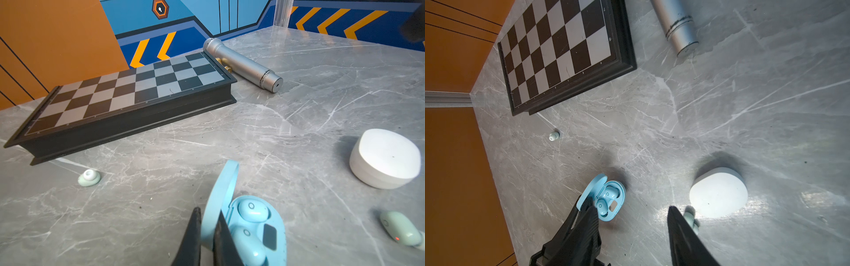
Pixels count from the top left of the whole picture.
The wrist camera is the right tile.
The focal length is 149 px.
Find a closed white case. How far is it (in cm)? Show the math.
Position in the image: (718, 193)
Opposite edges: (690, 204), (743, 182)
Size in the image = √((743 − 690)² + (204 − 182)²) = 57 px
Physical size ≈ 6.0 cm
Depth = focal length × physical size / size in the image = 149 × 6.0 / 57 = 15.7 cm
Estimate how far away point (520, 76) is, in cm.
30.9
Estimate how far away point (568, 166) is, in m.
0.323
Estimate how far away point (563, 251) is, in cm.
6.1
